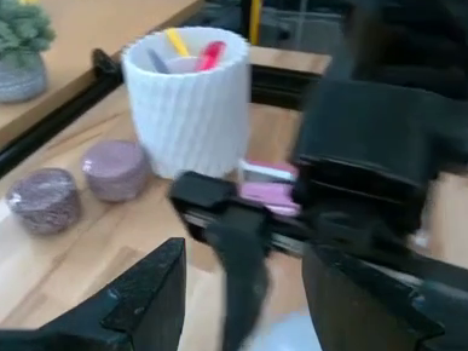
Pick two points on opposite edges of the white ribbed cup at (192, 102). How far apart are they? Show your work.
Real span ≈ 11.4 cm
Edge pixels: (129, 104), (249, 101)
Apparent span = √((249 − 129)² + (104 − 101)²) = 120 px
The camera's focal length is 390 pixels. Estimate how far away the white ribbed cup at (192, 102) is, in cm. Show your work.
Distance from the camera = focal length × real span ÷ apparent span = 390 × 11.4 ÷ 120 = 37.0 cm
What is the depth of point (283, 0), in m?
2.989
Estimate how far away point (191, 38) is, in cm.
40.8
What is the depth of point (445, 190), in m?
0.381
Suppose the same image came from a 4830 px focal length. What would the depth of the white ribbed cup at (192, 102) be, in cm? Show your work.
Distance from the camera = focal length × real span ÷ apparent span = 4830 × 11.4 ÷ 120 = 458.9 cm
